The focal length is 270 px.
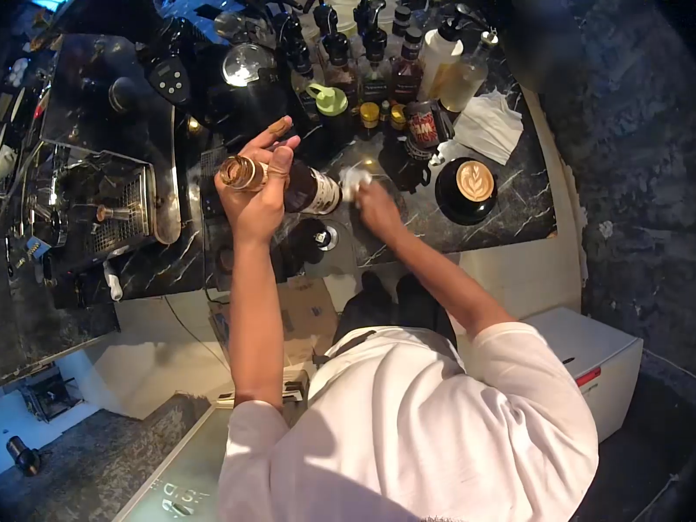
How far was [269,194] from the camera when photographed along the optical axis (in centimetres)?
25.3

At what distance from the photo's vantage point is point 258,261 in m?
0.298

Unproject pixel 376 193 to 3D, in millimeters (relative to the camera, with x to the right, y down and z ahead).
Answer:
(62, -144, 561)

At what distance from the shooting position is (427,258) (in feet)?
1.548

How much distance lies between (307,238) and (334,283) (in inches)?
32.88

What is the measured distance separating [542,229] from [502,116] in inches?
12.81

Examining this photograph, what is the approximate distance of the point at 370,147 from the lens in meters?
0.617

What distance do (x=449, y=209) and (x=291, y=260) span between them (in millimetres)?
406

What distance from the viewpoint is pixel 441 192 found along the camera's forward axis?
60.2 centimetres

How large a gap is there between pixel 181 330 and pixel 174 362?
40.9cm

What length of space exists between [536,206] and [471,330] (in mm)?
469

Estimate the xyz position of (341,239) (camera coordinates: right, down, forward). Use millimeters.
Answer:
(-15, -52, 639)

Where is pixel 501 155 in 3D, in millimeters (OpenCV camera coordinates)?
(405, -278, 583)

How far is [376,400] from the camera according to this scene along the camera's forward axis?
11.99 inches

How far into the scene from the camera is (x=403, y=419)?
0.252m

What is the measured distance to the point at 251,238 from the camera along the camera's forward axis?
0.275 m

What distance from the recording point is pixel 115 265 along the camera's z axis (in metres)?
0.701

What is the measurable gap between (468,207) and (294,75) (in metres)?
0.500

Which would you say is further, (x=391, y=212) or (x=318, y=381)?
(x=391, y=212)
